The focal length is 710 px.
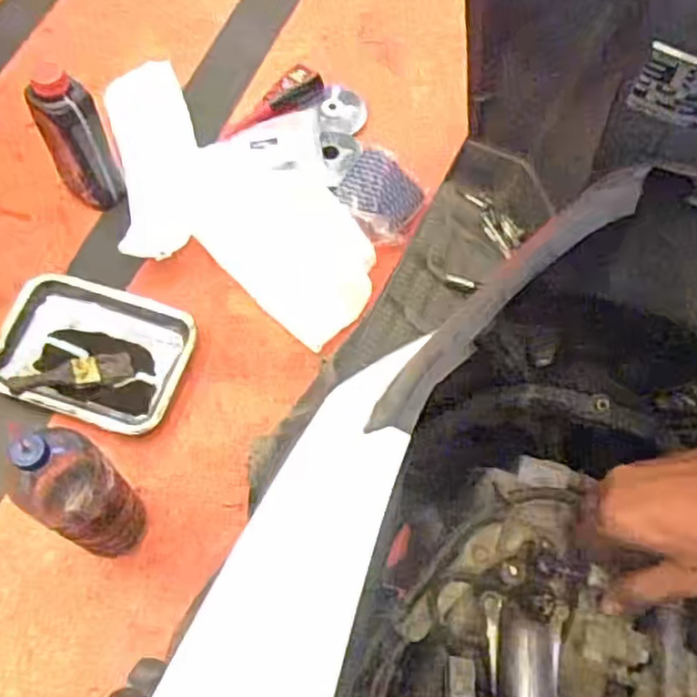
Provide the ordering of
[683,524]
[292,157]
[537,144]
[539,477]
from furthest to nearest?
[292,157] → [537,144] → [539,477] → [683,524]

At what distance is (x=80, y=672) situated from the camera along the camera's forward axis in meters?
0.842

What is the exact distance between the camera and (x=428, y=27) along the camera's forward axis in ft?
4.369

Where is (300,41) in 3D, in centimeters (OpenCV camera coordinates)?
(-8.7, -56.2, 129.1)

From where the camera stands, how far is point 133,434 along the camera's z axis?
0.946m

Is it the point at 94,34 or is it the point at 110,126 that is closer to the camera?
the point at 110,126

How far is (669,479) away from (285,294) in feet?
2.526

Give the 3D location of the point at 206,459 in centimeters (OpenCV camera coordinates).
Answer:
(-19.2, 15.1, 95.3)

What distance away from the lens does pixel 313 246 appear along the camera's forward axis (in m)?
1.095

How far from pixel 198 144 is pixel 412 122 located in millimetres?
363

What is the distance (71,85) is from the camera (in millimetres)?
957

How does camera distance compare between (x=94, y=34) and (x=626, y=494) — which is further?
(x=94, y=34)

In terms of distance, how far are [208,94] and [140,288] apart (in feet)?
2.146

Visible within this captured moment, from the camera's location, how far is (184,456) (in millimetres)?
948

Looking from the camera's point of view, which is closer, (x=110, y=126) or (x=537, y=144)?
(x=537, y=144)

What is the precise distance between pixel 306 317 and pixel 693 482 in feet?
2.486

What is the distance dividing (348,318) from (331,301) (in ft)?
0.127

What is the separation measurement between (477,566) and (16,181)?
1.014 metres

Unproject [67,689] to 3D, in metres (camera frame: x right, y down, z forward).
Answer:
(-0.331, 0.402, 0.832)

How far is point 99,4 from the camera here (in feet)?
4.784

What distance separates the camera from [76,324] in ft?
3.392

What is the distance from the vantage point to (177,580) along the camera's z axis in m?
0.902

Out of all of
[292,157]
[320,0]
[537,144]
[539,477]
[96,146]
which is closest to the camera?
[539,477]
